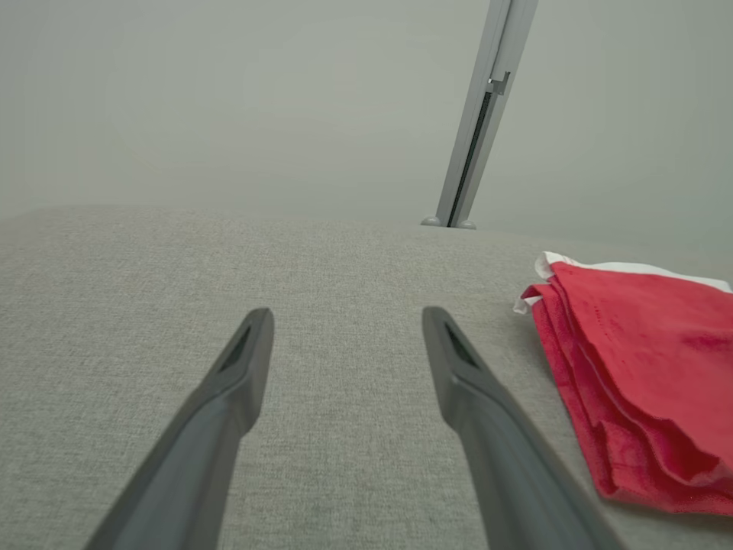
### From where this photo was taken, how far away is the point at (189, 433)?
about 6.1 cm

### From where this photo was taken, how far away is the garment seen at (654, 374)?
about 18.3 cm

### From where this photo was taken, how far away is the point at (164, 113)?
about 62.2 cm

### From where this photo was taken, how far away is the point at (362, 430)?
about 18.1 cm

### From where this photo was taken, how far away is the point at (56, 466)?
about 14.9 cm

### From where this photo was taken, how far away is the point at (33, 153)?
about 63.9 cm

